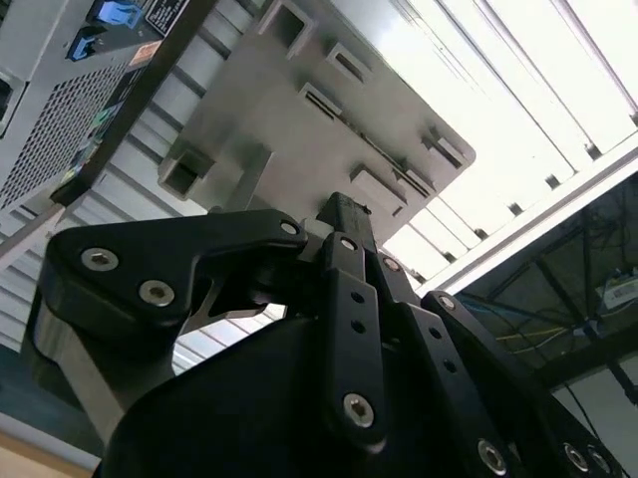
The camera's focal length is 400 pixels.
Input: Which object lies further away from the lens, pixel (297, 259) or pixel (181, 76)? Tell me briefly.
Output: I think pixel (181, 76).
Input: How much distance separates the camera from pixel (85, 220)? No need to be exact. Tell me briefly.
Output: I'd say 409 mm.
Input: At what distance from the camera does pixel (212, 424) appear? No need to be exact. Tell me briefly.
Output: It's 60 mm away.
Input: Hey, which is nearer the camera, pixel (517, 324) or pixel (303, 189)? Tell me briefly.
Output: Pixel (303, 189) is closest.
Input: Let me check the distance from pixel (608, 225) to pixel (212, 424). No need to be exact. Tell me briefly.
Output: The distance is about 1532 mm.
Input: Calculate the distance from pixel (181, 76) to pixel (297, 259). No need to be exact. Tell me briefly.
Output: Close to 278 mm.
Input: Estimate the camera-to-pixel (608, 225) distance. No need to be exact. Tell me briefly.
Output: Roughly 1258 mm from the viewpoint.
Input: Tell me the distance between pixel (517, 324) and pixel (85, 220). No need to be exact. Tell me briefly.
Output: I get 1448 mm.
